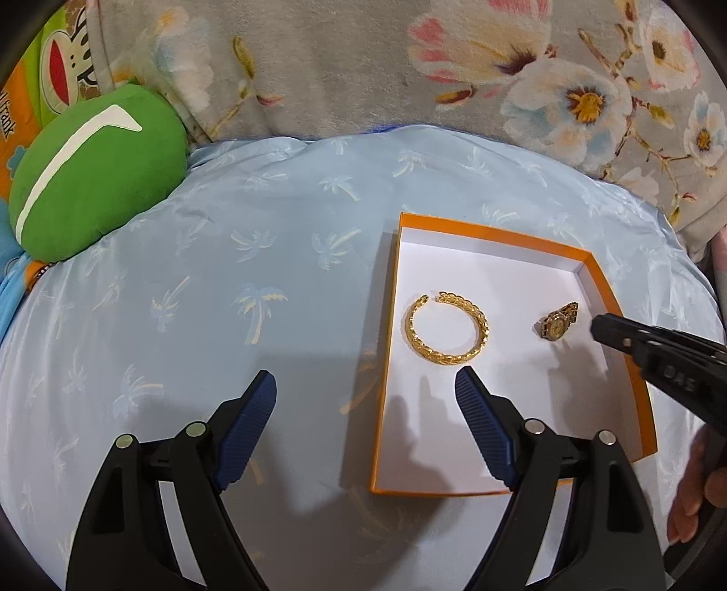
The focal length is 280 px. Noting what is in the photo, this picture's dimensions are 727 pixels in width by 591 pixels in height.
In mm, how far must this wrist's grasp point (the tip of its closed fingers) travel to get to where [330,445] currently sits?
50

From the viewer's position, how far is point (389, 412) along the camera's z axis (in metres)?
0.149

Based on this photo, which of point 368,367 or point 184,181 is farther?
point 184,181

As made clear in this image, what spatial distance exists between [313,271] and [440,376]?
0.125 m

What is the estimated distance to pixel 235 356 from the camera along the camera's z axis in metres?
0.168

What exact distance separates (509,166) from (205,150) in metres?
0.450

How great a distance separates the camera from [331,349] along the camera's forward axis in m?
0.176

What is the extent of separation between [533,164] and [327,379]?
36.5cm

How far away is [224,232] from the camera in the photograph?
24.8cm

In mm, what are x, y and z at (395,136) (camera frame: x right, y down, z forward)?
(42, -211, 328)

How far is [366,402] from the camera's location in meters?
0.154

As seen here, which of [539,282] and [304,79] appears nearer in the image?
[539,282]

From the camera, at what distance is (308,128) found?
0.349 m

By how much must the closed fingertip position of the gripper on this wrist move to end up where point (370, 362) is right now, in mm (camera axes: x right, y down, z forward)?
(5, 7, 41)

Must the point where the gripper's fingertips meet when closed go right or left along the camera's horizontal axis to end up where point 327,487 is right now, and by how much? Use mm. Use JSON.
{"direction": "left", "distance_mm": 19}

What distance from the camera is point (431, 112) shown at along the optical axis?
0.319 meters

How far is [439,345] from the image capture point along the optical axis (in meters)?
0.179

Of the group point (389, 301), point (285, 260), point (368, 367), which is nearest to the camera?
point (368, 367)

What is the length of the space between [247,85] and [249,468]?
1.416 feet

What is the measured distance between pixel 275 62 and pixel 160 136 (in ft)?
0.656

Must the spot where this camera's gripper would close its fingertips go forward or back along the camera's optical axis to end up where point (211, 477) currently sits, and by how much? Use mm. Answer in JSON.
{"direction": "back", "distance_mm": 76}

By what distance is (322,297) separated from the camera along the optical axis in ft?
0.671

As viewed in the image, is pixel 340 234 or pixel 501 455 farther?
pixel 340 234

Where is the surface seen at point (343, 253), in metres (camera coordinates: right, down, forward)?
(-0.017, -0.035, 0.234)

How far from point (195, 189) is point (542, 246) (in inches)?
15.22

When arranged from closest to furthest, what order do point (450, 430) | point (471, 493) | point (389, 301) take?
point (471, 493)
point (450, 430)
point (389, 301)

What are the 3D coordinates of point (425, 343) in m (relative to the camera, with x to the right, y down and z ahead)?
(0.041, 0.032, 0.180)
